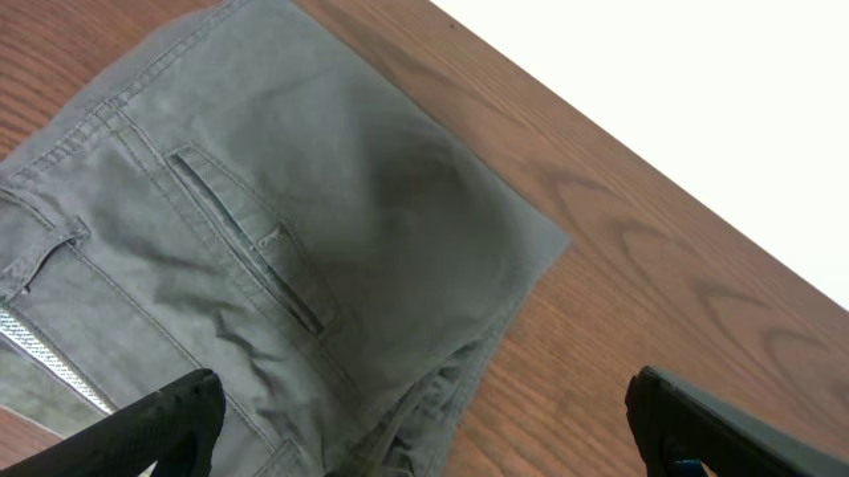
### How far forward must the end effector still travel before its fingertips draw level with the grey cloth at pixel 260,232?
around 155 millimeters

### Side offset from my fingertips to the grey cloth at pixel 260,232?
left 97 millimeters

